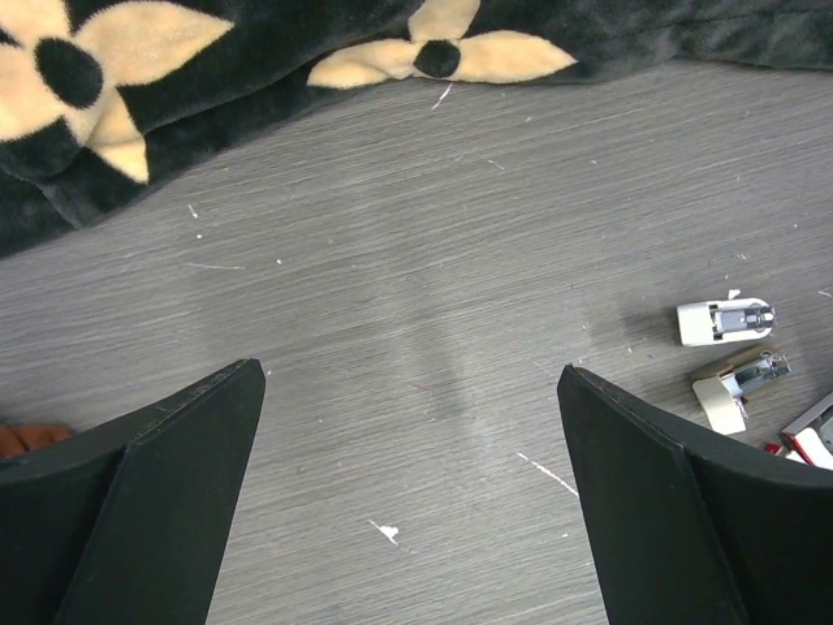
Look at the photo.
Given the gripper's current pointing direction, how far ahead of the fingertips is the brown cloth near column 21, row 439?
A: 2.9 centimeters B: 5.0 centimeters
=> B
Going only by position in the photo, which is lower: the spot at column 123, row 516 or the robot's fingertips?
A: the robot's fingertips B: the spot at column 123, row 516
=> B
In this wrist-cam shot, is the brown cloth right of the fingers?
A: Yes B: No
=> B
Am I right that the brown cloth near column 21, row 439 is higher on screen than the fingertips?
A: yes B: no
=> B
